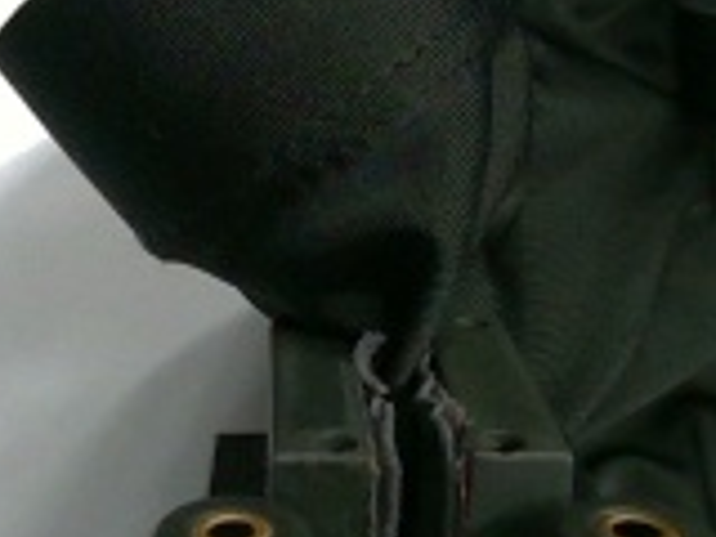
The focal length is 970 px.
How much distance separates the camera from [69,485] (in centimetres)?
16.0

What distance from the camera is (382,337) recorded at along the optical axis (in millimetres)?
104

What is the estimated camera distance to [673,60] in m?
0.184

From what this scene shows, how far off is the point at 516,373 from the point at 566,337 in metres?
0.075

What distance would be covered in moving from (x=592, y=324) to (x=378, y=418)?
88 mm

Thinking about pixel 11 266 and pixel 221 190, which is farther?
pixel 11 266

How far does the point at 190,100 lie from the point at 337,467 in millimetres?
37

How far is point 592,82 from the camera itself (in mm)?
181

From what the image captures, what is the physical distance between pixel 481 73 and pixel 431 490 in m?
0.045

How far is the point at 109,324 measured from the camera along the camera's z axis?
0.183 m

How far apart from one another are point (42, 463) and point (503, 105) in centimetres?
10.0

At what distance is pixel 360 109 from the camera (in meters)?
0.096

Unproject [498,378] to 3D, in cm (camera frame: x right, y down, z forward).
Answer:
(1.3, 1.1, 9.4)

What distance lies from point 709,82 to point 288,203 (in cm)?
11.2

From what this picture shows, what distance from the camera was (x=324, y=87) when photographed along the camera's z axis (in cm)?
9.4

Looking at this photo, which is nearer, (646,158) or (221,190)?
(221,190)

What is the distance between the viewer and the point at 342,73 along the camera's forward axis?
0.312 ft

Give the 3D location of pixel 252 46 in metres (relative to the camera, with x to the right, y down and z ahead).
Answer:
(-0.010, -0.020, 0.092)

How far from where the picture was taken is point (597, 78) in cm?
18.1

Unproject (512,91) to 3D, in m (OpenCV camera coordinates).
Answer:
(0.017, -0.020, 0.115)
